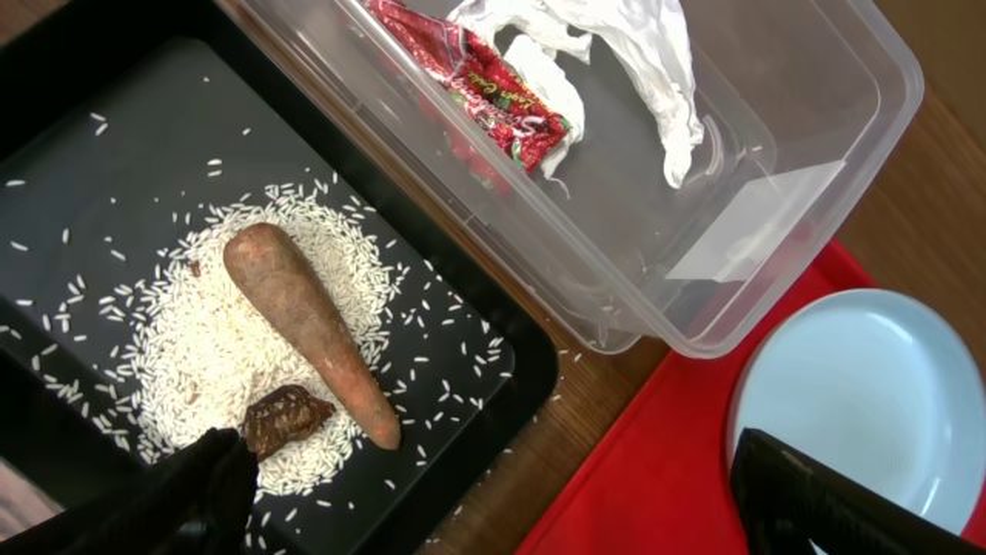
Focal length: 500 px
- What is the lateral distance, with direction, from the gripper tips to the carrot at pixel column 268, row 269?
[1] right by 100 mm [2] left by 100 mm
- [2] left by 100 mm
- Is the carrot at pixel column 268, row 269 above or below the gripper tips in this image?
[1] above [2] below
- [1] above
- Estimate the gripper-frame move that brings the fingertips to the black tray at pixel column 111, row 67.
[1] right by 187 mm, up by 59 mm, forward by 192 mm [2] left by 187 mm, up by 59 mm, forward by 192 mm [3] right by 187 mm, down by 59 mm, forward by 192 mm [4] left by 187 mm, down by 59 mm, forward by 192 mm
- [2] left by 187 mm, up by 59 mm, forward by 192 mm
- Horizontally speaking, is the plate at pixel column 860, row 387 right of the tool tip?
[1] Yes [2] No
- [1] Yes
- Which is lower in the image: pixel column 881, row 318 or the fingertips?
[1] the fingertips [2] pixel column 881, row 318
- [1] the fingertips
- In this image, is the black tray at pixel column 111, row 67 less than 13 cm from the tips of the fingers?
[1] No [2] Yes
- [1] No
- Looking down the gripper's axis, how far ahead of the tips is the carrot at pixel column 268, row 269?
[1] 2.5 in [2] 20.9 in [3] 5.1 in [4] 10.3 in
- [3] 5.1 in
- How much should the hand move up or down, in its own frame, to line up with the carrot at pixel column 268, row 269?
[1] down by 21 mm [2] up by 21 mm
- [1] down by 21 mm
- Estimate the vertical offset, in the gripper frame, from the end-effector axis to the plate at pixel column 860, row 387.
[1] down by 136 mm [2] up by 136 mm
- [1] down by 136 mm
